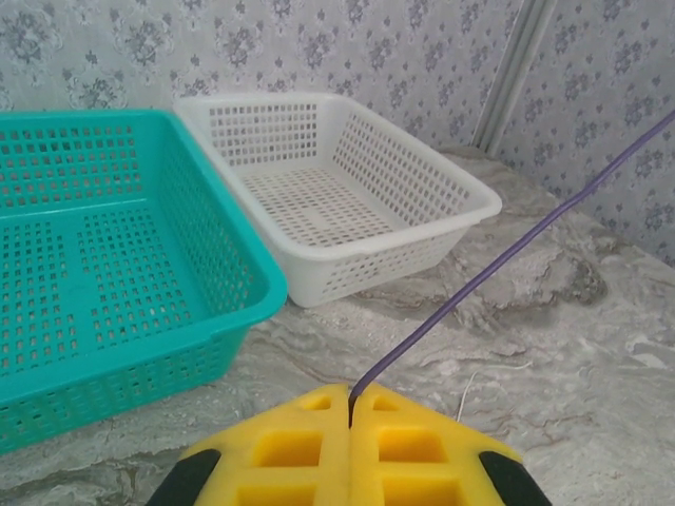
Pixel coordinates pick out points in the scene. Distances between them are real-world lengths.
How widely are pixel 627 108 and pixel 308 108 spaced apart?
519mm

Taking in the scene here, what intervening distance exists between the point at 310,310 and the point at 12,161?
34.5 cm

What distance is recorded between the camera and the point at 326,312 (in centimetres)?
41.4

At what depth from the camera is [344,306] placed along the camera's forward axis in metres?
0.425

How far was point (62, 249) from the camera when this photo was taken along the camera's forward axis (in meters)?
0.415

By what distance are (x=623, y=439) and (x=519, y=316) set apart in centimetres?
14.5

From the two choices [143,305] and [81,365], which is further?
[143,305]

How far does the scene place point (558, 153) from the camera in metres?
0.782

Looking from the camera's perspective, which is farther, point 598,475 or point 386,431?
point 598,475

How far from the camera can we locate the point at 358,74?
658 mm

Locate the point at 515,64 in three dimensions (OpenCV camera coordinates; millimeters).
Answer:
(335, -367, 796)

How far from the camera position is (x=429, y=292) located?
18.28 inches

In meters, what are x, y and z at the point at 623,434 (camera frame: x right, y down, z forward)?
(0.245, 0.158, 0.356)

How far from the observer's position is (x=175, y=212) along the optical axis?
45.1 cm

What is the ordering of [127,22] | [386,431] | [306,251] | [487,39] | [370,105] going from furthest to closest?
[487,39] → [370,105] → [127,22] → [306,251] → [386,431]

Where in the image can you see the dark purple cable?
[504, 256]

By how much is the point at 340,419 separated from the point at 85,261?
42.4 cm

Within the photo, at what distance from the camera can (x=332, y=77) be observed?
0.638m
